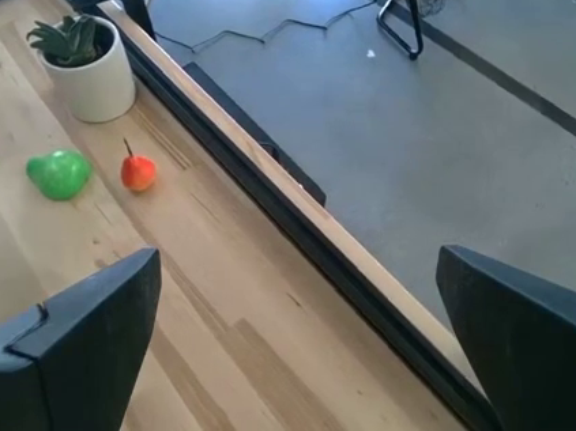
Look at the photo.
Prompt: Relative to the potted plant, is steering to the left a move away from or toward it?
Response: toward

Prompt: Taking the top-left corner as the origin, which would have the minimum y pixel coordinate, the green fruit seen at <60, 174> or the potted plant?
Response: the potted plant

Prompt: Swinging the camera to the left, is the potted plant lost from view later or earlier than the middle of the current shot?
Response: later

